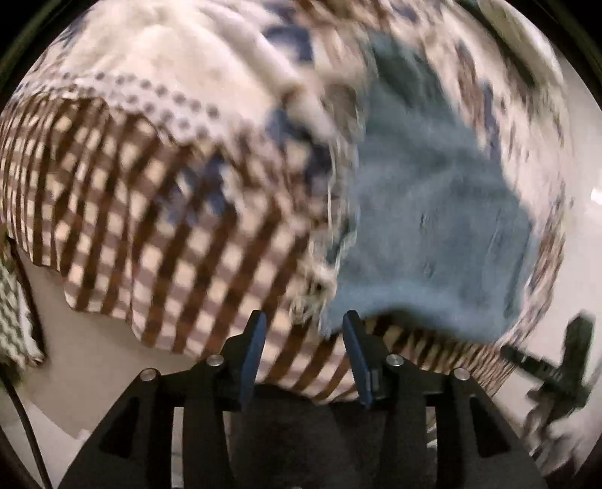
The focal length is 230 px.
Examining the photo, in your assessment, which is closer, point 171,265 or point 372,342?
point 372,342

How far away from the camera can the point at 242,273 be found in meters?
0.166

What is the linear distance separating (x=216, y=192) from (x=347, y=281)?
0.393 feet

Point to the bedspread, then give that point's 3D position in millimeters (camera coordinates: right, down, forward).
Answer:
(169, 94), at (-105, -127, 126)

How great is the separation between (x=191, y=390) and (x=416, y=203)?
0.196 metres

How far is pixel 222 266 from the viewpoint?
16.2 centimetres

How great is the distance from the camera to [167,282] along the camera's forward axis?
0.154m

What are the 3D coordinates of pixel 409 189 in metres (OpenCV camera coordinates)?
(0.089, -0.055, 0.174)

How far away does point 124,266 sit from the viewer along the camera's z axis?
5.71 inches

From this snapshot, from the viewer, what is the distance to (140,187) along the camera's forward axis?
0.135 meters

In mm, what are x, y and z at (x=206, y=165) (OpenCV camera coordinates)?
(-70, -65, 148)

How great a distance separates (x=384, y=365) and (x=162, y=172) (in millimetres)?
178

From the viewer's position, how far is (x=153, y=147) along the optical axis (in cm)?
13.3

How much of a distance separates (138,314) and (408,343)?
0.853ft

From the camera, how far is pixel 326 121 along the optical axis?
0.159 metres

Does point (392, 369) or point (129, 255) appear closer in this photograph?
point (392, 369)

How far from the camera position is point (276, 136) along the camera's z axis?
0.155 meters

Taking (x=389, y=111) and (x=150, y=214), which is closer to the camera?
(x=150, y=214)
